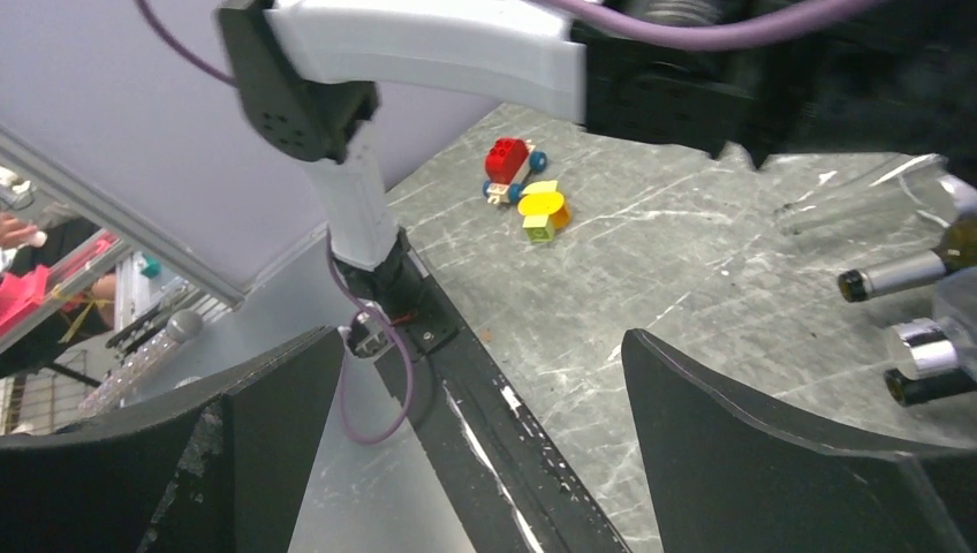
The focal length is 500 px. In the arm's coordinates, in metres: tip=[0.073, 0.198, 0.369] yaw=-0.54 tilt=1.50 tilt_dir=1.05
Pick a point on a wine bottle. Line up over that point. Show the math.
Wine bottle: pixel (903, 273)
Spot straight below the gripper: (659, 530)
Error right in the image ≈ 0.238 m
Error up in the image ≈ 0.169 m
Image right, in the arm's axes = (cos(yaw), sin(yaw)) = (cos(-0.54), sin(-0.54)) = (0.858, -0.514)
Image up, in the arm's axes = (-sin(yaw), cos(yaw)) = (0.514, 0.858)
Move = error right · image right + error up · image up = 0.238 · (0.858, -0.514) + 0.169 · (0.514, 0.858) = (0.291, 0.023) m
Goal = tip + move = (0.073, 0.198) + (0.291, 0.023) = (0.364, 0.221) m
Length of the move = √(0.291² + 0.023²) = 0.292 m
Lined up before moving (within 0.02 m)? 0.292 ≥ 0.02, so no
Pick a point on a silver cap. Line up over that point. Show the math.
Silver cap: pixel (917, 345)
Spot straight below the gripper: (659, 530)
Error right in the image ≈ 0.186 m
Error up in the image ≈ 0.069 m
Image right, in the arm's axes = (cos(yaw), sin(yaw)) = (cos(-0.54), sin(-0.54)) = (0.858, -0.514)
Image up, in the arm's axes = (-sin(yaw), cos(yaw)) = (0.514, 0.858)
Move = error right · image right + error up · image up = 0.186 · (0.858, -0.514) + 0.069 · (0.514, 0.858) = (0.195, -0.036) m
Goal = tip + move = (0.073, 0.198) + (0.195, -0.036) = (0.268, 0.162) m
Length of the move = √(0.195² + (-0.036)²) = 0.198 m
Lined up before moving (within 0.02 m)? 0.198 ≥ 0.02, so no
